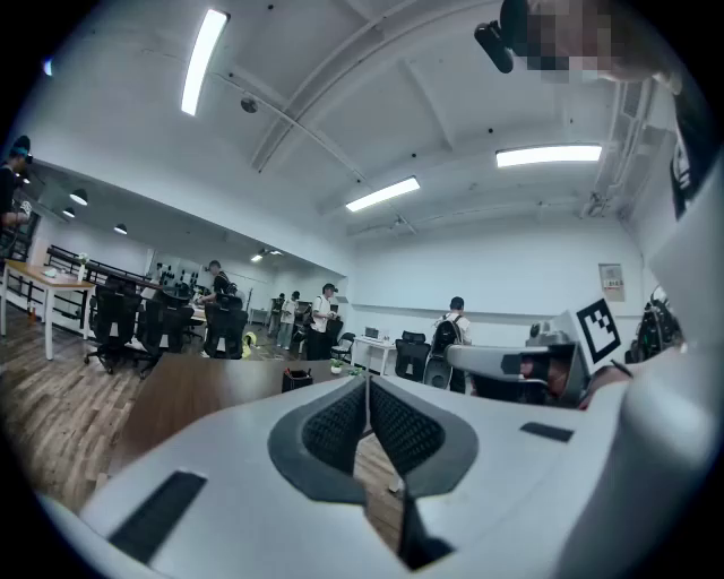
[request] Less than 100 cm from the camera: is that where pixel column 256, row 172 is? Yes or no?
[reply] no
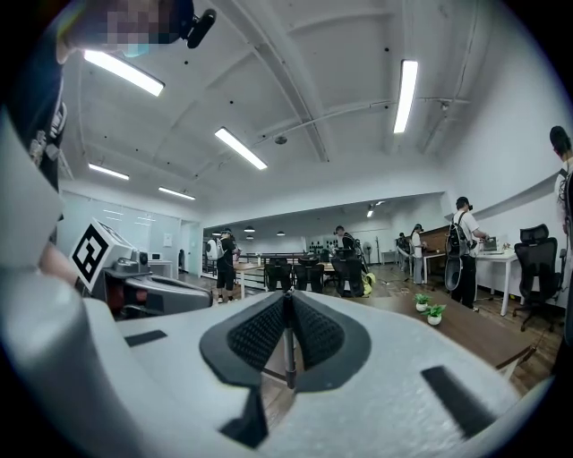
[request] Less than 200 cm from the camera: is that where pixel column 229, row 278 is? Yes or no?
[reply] no
